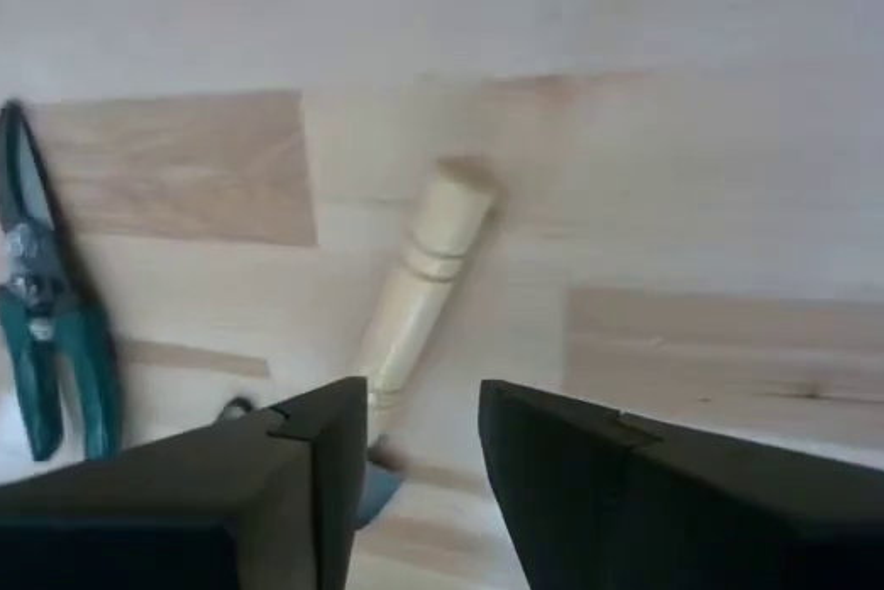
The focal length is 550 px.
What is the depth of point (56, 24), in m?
0.164
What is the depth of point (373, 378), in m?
0.171
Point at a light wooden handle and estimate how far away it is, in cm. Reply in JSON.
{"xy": [461, 192], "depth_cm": 13.6}
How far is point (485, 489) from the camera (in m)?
0.182
